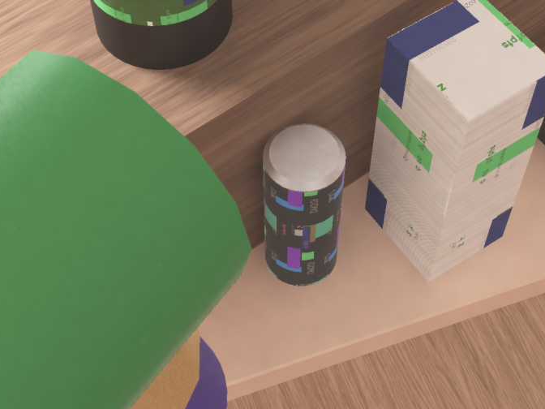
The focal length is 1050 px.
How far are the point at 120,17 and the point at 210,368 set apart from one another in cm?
28.6

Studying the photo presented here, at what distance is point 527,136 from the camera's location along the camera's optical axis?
67.7 centimetres

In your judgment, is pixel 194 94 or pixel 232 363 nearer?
pixel 194 94

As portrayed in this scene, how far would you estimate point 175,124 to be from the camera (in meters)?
0.626

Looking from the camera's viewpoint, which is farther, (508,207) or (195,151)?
(508,207)

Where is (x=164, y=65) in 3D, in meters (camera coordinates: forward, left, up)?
(0.645, 0.066, 0.085)

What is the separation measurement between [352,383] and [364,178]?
2.071 ft

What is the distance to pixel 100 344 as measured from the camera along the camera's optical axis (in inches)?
11.05

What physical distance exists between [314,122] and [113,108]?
0.427 metres

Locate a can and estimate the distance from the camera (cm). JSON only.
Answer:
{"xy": [302, 203], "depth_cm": 67.2}

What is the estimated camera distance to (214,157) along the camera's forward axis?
2.168 feet

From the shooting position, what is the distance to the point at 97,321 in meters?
0.280

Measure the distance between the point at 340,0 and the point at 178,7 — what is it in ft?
0.404

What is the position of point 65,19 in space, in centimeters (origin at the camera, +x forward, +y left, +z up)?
(67.2, 13.3, 11.9)

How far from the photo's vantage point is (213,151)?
655 millimetres

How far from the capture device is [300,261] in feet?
2.414

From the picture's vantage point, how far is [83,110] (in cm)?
29.2

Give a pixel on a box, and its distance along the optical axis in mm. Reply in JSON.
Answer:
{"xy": [455, 131], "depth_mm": 628}
